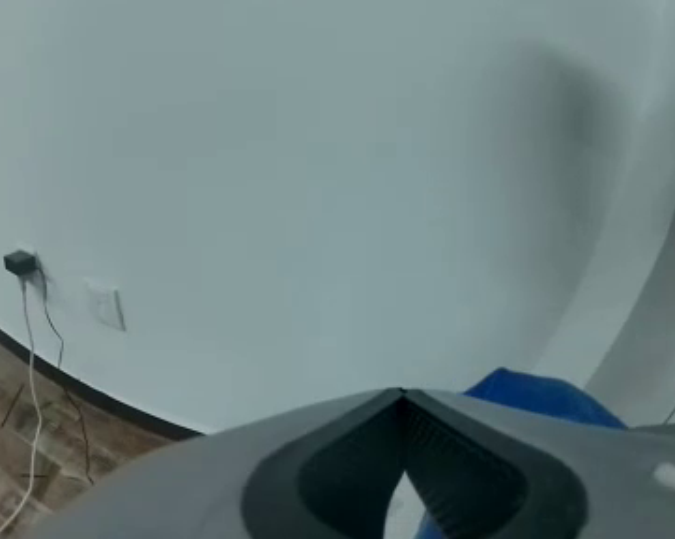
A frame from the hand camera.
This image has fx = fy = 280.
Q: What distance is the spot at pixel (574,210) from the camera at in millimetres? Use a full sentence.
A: From the lens, the spot at pixel (574,210) is about 329 millimeters away.
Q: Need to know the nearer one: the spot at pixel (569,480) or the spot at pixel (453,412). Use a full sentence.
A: Between the spot at pixel (453,412) and the spot at pixel (569,480), the nearer to the camera turns out to be the spot at pixel (569,480).
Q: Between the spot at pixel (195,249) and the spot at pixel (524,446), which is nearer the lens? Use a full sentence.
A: Of the spot at pixel (524,446) and the spot at pixel (195,249), nearest the camera position is the spot at pixel (524,446).
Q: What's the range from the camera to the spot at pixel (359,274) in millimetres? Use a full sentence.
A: The scene depth at the spot at pixel (359,274) is 414 millimeters.
